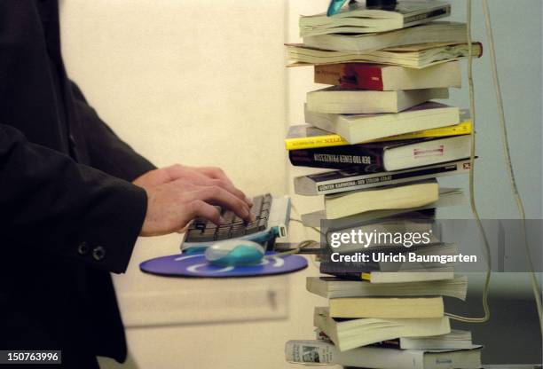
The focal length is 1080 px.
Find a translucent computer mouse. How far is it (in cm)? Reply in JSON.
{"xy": [234, 253], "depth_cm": 144.1}
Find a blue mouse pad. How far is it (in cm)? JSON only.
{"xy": [221, 271], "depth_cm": 141.2}
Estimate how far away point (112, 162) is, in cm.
188.6
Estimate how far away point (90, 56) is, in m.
2.244
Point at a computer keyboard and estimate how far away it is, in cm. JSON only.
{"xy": [232, 223], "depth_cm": 162.7}
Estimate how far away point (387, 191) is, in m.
1.460
